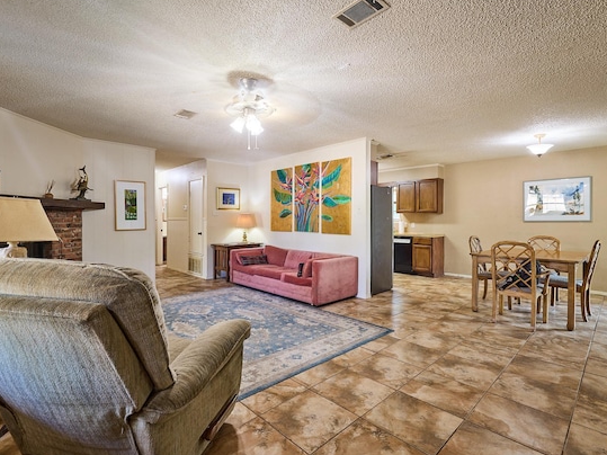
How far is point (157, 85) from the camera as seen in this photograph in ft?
9.12

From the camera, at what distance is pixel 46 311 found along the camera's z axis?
100cm

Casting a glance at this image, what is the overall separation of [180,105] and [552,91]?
3580 millimetres

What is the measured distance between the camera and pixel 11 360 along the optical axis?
1.14 meters

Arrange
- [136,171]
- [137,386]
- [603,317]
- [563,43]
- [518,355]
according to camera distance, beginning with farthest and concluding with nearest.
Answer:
[136,171] > [603,317] > [518,355] > [563,43] > [137,386]

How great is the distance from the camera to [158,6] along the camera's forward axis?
1769 millimetres

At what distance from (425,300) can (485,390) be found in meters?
2.51

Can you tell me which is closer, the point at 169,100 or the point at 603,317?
the point at 169,100

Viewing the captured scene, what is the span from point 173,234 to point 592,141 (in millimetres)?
7834

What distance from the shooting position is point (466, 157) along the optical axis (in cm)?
609

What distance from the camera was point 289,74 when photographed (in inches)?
103

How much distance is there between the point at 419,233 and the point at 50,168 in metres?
6.79

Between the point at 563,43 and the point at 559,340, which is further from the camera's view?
the point at 559,340

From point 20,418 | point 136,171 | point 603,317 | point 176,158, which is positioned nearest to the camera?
point 20,418

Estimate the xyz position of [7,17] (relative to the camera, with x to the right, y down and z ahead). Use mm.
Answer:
(-1739, -1233, 1837)

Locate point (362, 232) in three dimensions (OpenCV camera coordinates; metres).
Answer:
(0.87, 0.07, 4.81)

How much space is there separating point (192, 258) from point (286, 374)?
482 cm

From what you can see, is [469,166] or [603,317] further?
[469,166]

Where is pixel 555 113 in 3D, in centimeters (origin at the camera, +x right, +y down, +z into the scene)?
(277, -126, 354)

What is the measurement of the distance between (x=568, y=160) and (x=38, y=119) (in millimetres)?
7830

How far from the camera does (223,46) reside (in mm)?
2192

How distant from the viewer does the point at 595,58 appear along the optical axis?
7.70 ft

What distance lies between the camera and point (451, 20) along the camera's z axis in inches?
75.6
